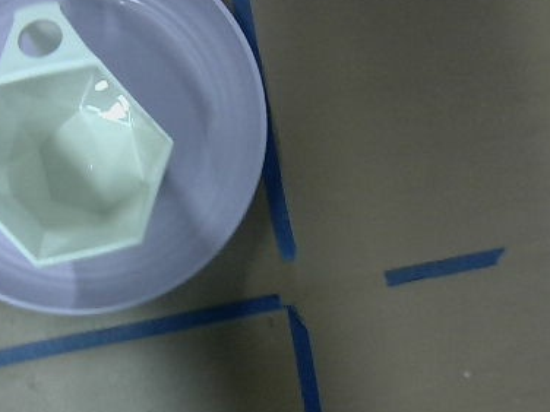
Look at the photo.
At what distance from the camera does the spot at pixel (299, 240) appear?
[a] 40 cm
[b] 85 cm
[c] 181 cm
a

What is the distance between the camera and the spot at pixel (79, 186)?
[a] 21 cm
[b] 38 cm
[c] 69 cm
b

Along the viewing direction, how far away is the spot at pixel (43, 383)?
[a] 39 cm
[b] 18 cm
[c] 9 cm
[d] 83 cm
a

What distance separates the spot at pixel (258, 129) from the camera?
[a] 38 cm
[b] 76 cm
a

